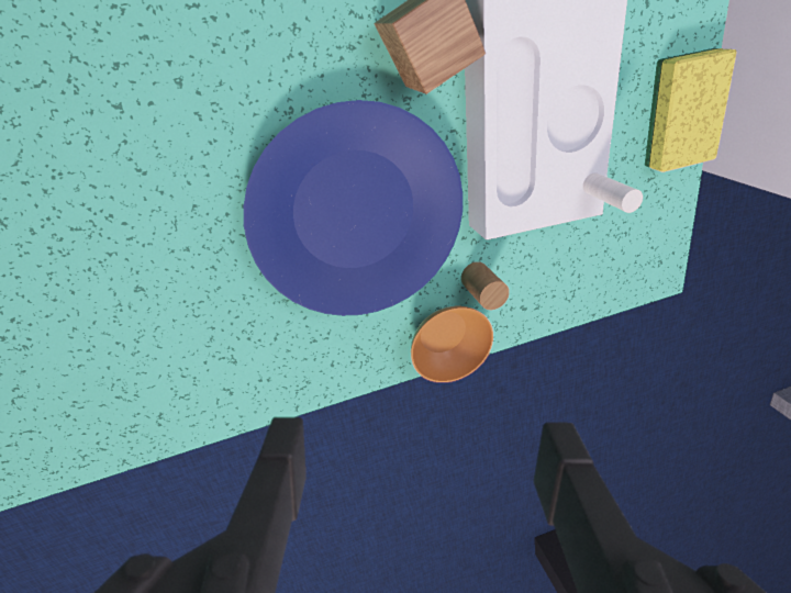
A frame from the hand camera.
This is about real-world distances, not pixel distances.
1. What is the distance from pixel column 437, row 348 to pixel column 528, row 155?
21 centimetres
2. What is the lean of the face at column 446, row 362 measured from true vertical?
40°
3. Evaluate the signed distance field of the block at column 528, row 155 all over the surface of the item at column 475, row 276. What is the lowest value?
4 centimetres
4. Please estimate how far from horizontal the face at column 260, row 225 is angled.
25°
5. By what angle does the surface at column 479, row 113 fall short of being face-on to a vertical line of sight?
89°
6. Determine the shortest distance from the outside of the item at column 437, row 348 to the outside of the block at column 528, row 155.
7 centimetres
